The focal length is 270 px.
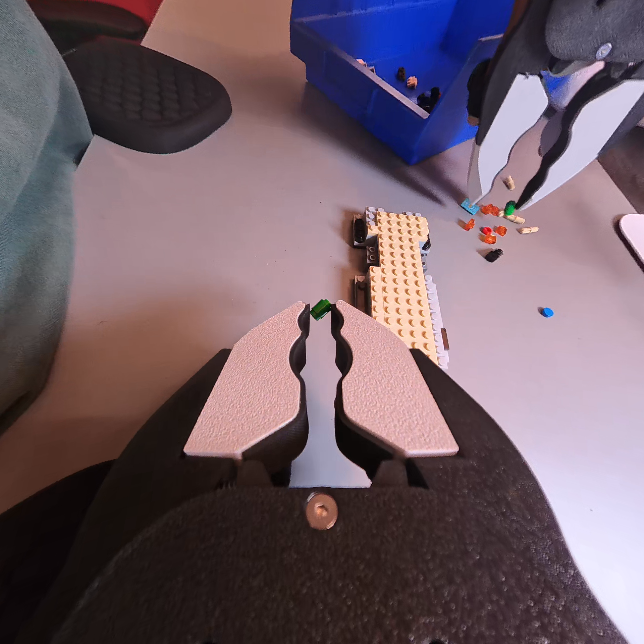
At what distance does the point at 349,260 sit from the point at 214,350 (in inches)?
4.84

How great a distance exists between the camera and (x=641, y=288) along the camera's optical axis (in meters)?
0.24

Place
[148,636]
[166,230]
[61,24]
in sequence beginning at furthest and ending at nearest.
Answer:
1. [61,24]
2. [166,230]
3. [148,636]

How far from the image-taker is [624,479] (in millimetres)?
169

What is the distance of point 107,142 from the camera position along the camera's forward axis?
0.25 meters

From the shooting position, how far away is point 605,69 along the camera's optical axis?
0.16m

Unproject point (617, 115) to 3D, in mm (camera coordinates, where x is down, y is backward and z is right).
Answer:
(-127, -167, 182)

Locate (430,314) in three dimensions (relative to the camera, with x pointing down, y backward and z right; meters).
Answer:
(-0.005, -0.188, 0.075)

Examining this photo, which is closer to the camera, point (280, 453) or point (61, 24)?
point (280, 453)

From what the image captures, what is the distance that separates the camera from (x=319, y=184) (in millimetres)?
256

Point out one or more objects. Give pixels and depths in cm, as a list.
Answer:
- table (208, 244): 21.1 cm
- tan studded plate build (401, 271): 19.8 cm
- blue bin (383, 86): 24.4 cm

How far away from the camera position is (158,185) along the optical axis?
23.1cm

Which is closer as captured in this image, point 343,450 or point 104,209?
point 343,450

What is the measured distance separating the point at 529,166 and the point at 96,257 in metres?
0.44

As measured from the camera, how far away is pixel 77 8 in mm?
474

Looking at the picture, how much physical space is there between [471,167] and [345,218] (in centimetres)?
10.5

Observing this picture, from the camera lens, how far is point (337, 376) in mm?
177

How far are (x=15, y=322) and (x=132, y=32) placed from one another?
1.999ft
